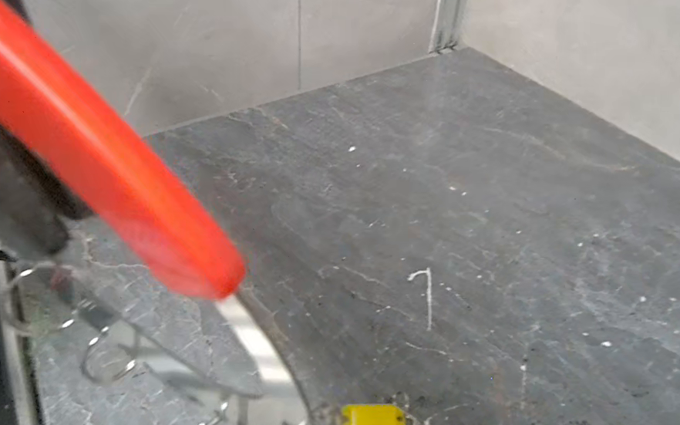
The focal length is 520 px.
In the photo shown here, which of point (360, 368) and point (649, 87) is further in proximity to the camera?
point (649, 87)

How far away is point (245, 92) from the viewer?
784 mm

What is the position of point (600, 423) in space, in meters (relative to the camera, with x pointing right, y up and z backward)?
(0.187, -0.144, -0.381)

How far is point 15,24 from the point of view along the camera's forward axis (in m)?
0.06

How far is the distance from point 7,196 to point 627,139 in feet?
2.40

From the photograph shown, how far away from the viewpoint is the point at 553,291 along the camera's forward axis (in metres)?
0.47

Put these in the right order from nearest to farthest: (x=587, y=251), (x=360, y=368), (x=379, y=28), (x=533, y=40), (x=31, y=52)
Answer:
(x=31, y=52), (x=360, y=368), (x=587, y=251), (x=533, y=40), (x=379, y=28)

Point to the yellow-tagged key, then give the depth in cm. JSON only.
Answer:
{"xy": [371, 419], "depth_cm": 36.7}

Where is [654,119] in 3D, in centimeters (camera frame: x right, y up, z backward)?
(39.4, 10.8, -68.1)

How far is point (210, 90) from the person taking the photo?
0.75m

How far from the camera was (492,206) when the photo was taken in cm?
56.2

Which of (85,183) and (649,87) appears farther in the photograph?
(649,87)

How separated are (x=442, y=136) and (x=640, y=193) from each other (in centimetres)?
22.7

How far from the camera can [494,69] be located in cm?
82.3

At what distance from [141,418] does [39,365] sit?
0.322ft

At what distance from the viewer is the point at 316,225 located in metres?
0.53

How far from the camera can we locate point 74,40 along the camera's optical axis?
24.47 inches

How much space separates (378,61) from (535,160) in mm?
363
